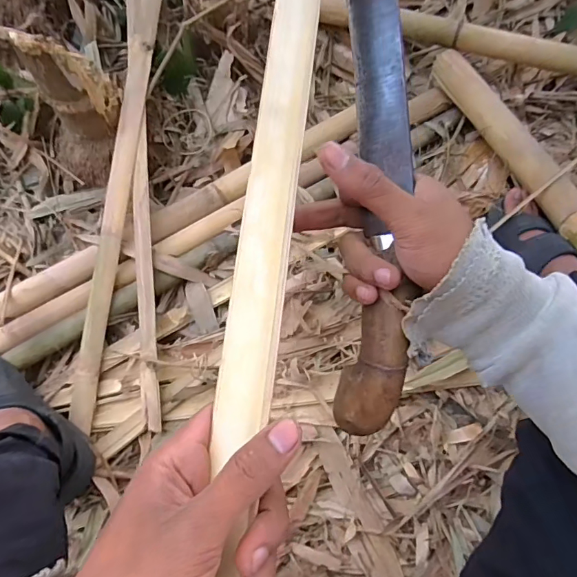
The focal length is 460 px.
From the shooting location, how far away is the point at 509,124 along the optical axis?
759mm

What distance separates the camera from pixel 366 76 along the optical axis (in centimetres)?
29.2

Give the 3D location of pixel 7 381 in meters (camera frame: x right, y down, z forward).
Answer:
(-0.381, 0.126, 0.666)

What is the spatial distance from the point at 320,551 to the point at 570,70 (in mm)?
926

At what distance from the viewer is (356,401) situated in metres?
0.28

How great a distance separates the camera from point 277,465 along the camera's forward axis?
20.4 cm

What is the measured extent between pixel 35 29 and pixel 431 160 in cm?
81.8

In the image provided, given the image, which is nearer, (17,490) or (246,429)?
(246,429)

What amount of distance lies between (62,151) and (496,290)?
0.87 meters

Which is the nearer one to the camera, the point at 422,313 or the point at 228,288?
the point at 422,313

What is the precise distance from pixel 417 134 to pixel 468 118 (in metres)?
0.10

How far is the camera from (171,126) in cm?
87.9

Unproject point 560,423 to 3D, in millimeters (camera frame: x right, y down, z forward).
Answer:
(156, 77, 251)

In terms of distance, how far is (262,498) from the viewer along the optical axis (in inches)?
8.56

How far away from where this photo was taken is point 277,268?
0.779 ft

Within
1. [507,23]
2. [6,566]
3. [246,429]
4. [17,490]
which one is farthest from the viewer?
[507,23]

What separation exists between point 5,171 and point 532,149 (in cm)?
99.5

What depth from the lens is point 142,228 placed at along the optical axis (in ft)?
2.44

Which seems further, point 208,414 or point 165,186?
point 165,186

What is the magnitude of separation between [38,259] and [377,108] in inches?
28.70

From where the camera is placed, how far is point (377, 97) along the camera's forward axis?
0.29m

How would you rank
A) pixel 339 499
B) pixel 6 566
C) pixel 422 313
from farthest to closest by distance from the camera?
pixel 339 499, pixel 6 566, pixel 422 313

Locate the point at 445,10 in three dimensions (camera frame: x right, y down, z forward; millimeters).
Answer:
(357, -628, 976)
